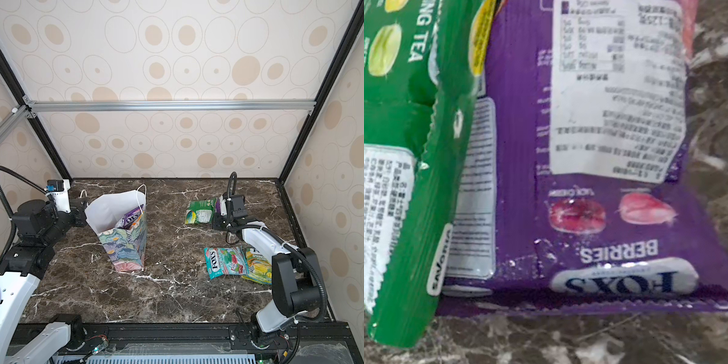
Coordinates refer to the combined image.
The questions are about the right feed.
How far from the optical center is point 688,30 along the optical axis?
20.0 cm

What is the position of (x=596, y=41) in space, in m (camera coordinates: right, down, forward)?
(0.013, -0.043, 0.178)

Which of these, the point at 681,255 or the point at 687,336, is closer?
the point at 681,255

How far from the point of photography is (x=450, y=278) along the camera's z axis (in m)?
0.177

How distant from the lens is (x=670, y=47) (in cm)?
18.9

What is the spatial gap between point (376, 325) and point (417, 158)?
0.055 meters

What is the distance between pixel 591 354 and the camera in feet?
0.631

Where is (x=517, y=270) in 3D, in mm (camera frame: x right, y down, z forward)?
(-10, 30, 171)

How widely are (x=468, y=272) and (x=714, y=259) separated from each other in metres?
0.078

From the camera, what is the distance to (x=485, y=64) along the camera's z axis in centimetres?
18.0

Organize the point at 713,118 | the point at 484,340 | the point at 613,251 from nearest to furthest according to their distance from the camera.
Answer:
the point at 613,251, the point at 484,340, the point at 713,118

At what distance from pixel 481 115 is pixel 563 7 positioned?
1.66 inches

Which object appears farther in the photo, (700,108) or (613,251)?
(700,108)

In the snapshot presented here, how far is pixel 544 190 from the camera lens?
0.170 meters

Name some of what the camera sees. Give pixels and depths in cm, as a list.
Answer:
- purple packet [602,103]: 17.4 cm

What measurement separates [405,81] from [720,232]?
13.0cm

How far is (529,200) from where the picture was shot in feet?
0.557

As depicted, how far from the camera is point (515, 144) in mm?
173
